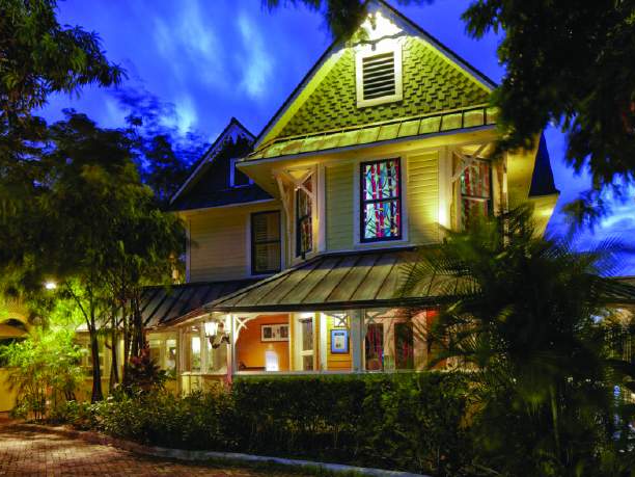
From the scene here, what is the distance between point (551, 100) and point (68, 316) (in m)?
16.8

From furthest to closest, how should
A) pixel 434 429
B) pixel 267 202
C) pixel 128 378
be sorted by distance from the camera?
pixel 267 202, pixel 128 378, pixel 434 429

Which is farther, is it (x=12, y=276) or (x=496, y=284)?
(x=12, y=276)

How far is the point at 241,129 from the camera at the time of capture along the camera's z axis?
22.9 m

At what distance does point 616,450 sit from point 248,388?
670cm

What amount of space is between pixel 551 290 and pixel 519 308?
38 centimetres

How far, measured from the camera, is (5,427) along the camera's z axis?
18.5 m

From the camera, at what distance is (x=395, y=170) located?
16.5 metres

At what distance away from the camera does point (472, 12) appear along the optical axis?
7354 millimetres

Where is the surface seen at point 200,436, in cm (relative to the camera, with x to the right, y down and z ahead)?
(-201, 341, 1286)

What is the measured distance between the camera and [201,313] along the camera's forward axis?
15.8 m

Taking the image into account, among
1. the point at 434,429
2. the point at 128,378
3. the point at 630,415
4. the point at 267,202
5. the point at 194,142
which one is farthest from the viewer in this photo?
the point at 194,142

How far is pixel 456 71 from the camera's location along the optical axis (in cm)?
1653

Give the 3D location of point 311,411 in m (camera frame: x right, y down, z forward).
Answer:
(-0.09, 2.79, 12.13)

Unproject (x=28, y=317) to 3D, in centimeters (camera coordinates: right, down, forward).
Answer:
(-910, 248, 2344)

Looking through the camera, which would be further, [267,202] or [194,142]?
[194,142]

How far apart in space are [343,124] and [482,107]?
3.26m

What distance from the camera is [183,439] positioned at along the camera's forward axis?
13.0m

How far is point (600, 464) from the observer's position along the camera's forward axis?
7.70 meters

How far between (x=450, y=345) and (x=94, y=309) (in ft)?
43.3

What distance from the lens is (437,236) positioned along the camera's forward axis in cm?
1568

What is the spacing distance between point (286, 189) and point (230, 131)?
16.2 feet

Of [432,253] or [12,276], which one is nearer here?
[432,253]
